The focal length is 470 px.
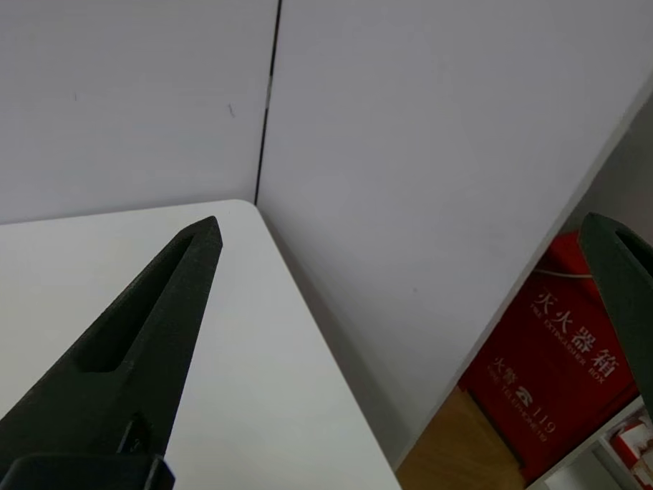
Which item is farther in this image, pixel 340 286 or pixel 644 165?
pixel 644 165

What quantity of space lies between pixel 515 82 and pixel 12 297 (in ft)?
1.75

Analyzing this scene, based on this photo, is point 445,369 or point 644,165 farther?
point 644,165

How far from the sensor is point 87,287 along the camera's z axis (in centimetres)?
54.2

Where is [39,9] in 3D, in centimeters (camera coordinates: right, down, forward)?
(-26.1, -21.5, 44.9)

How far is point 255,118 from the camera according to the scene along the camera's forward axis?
2.035ft

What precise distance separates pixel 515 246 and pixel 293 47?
333 millimetres

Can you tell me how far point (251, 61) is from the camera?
56.0 centimetres

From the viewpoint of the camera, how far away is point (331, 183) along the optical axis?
0.56 m

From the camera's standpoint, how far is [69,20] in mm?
462

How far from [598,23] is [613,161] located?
2.777 feet

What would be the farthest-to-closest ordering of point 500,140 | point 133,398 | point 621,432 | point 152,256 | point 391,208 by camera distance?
point 621,432 → point 152,256 → point 391,208 → point 500,140 → point 133,398

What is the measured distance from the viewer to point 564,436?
1037 millimetres

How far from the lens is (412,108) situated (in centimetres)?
42.3

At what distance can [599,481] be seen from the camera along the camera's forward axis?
963mm

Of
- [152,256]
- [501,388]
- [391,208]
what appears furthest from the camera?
[501,388]

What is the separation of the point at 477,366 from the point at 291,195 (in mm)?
867

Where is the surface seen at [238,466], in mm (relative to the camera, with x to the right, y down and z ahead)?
(-79, 201, 427)

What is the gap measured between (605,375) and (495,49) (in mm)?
845

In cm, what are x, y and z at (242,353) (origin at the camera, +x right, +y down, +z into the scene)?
(-9.0, 11.8, 51.4)

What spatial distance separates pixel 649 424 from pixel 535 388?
0.25 m

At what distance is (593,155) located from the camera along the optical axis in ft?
1.00

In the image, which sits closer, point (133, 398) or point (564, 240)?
point (133, 398)
